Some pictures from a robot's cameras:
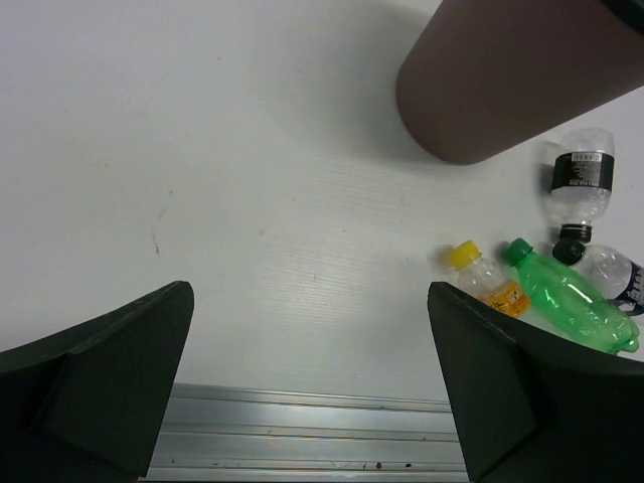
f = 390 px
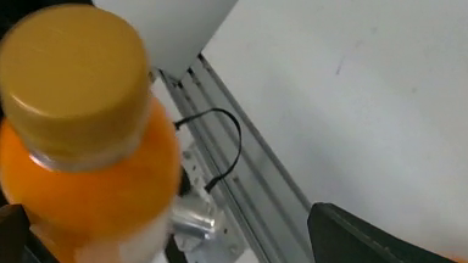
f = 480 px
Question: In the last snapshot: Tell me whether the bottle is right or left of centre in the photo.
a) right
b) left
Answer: b

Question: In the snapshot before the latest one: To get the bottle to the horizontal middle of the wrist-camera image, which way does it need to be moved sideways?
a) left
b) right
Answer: a

